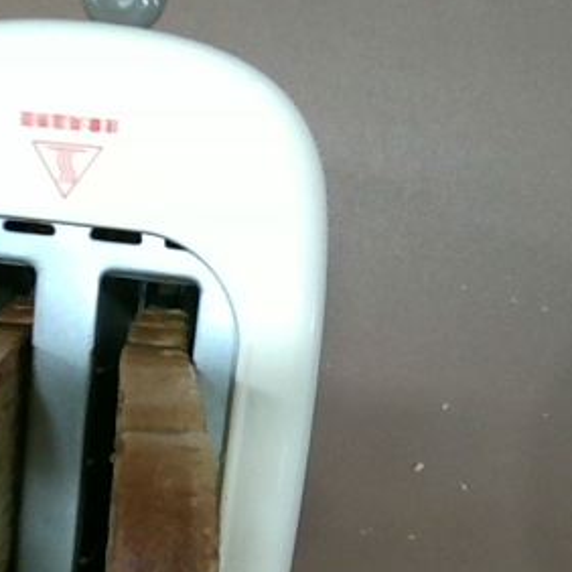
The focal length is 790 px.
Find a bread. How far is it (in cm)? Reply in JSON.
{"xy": [163, 546], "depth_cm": 12.6}
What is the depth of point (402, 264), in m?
0.345
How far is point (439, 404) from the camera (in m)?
0.353
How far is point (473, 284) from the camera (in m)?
0.345
